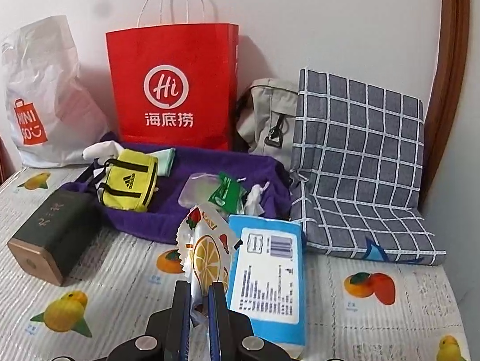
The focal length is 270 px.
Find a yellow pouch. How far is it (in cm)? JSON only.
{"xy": [128, 185], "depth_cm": 41.8}
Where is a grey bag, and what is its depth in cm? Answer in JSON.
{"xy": [266, 106], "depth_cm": 45.9}
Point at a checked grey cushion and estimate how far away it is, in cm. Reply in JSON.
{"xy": [357, 137], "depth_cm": 38.6}
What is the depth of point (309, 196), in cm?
41.3
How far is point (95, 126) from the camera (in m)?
0.52
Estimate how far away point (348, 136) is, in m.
0.39
